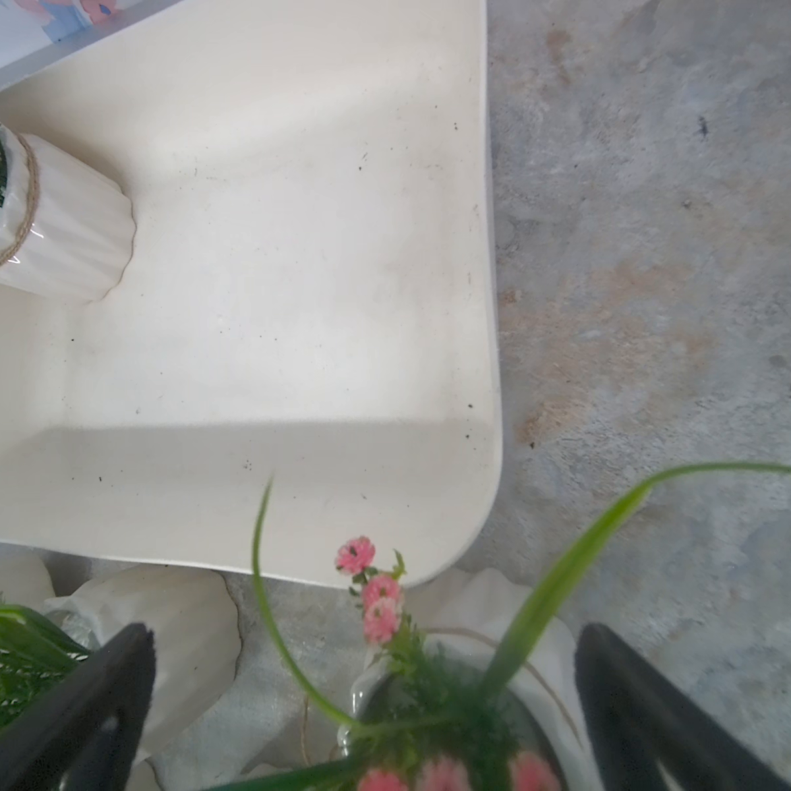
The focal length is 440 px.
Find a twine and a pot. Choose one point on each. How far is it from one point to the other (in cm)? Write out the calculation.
Twine: at (31, 160), depth ≈ 25.5 cm
Pot: at (58, 245), depth ≈ 27.6 cm
Gap in the image plane ≈ 3.9 cm
Depth gap = 27.6 − 25.5 = 2.1 cm
Straight-line distance = √(gap in the image plane² + depth gap²) = √(3.9² + 2.1²) = 4.4 cm
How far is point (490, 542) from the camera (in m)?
0.22
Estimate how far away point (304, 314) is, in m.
0.26
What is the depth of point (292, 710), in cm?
25.0
